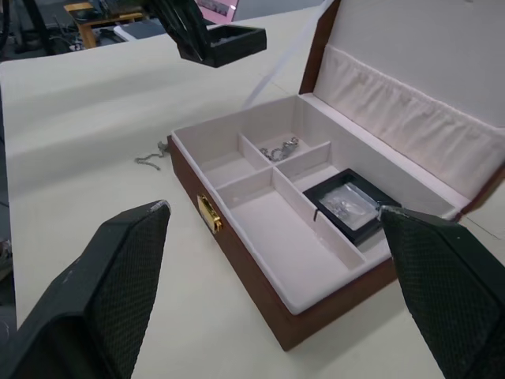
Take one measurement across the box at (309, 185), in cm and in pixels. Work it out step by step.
Actual span ~ 22.7 cm
Edge pixels: (225, 254), (422, 94)
Apparent span = sqrt((422 - 225)**2 + (254 - 94)**2) = 254 px
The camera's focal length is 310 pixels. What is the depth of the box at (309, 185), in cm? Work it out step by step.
Distance from the camera = focal length * actual span / apparent span = 310 * 22.7 / 254 = 27.7 cm
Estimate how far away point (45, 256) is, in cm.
27.8
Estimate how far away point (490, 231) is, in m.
0.300
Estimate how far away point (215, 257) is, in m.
0.280
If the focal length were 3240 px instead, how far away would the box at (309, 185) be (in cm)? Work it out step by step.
Distance from the camera = focal length * actual span / apparent span = 3240 * 22.7 / 254 = 289.6 cm
